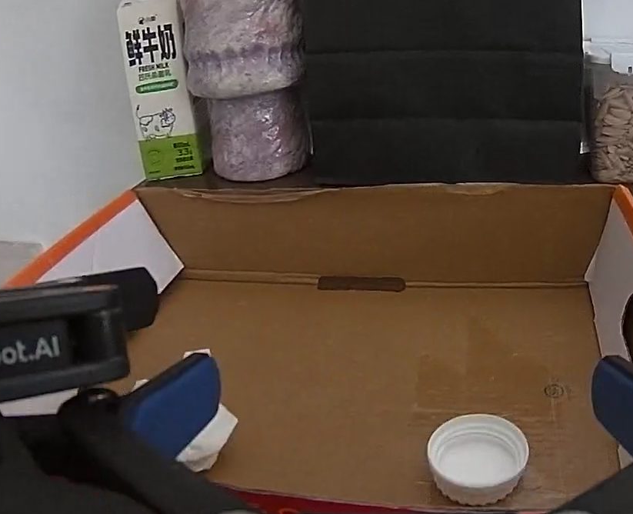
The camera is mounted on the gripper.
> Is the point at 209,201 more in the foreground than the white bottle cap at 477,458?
no
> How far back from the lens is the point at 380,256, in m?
0.372 m
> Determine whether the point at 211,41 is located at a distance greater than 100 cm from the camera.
no
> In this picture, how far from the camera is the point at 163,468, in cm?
7.3 cm
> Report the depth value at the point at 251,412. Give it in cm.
29.0 cm
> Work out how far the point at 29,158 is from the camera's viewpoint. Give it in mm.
853 mm
